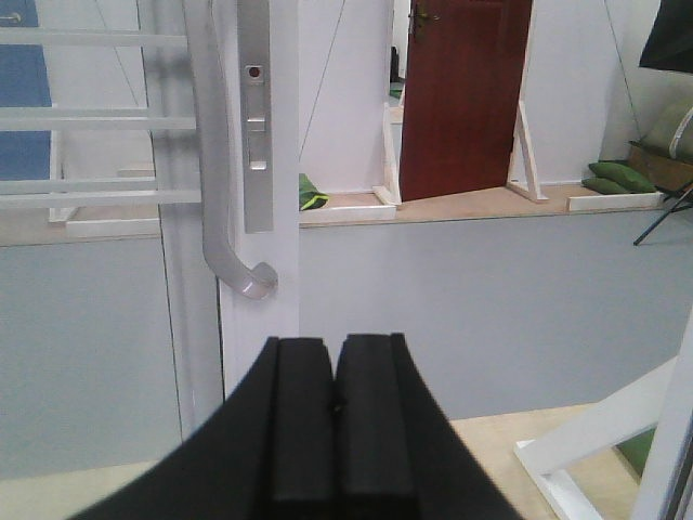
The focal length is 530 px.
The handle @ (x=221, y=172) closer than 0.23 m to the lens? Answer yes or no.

No

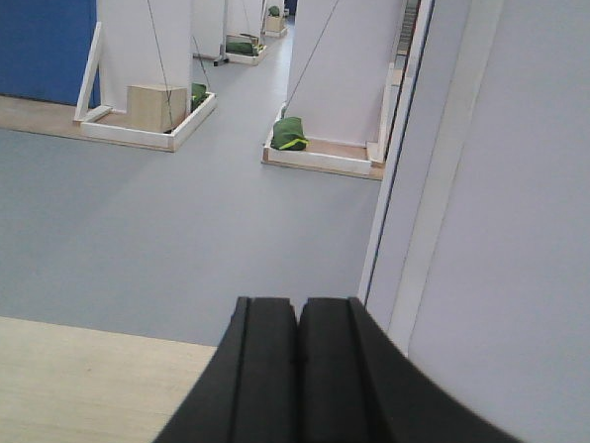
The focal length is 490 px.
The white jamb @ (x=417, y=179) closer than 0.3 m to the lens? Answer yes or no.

No

